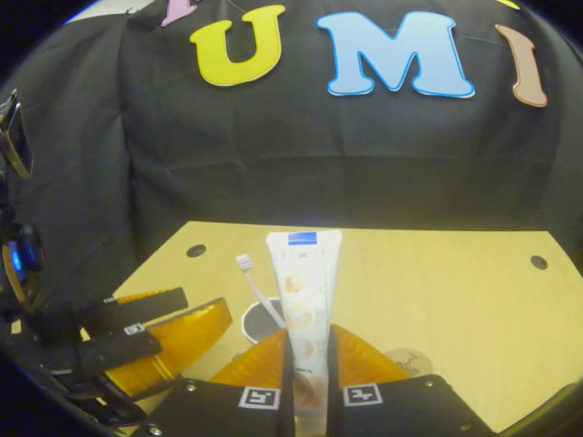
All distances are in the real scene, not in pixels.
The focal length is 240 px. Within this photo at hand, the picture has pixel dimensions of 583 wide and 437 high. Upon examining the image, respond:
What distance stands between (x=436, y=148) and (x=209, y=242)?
2.094ft

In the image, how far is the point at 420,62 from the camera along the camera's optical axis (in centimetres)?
37.2

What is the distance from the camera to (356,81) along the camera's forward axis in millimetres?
471

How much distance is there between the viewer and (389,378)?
0.222 feet

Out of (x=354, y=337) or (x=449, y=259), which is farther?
(x=449, y=259)

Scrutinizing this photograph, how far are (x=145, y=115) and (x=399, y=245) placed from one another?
38.71 inches

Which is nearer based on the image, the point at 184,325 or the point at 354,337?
the point at 354,337

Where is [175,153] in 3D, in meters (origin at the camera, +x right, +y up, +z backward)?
(-0.411, 0.261, -0.722)

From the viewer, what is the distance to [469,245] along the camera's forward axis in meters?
0.42

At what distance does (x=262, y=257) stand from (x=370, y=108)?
1.578 ft

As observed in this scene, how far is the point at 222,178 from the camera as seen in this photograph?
2.375 ft

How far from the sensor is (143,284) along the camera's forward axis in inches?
16.94

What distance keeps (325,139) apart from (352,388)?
1.971 ft

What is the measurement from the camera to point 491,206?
18.65 inches

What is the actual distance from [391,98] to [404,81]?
0.07 m

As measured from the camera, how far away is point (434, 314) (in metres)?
0.29

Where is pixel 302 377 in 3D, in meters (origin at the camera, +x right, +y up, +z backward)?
(0.005, -0.108, -0.109)

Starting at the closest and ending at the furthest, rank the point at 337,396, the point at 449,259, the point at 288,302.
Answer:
the point at 337,396 → the point at 288,302 → the point at 449,259

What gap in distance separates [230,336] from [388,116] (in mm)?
621

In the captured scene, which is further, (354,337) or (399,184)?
(399,184)

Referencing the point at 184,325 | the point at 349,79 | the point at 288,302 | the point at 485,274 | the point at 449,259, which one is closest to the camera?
the point at 288,302

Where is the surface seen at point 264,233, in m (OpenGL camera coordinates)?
(-0.070, -0.044, -0.590)

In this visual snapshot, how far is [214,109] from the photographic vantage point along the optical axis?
0.61m
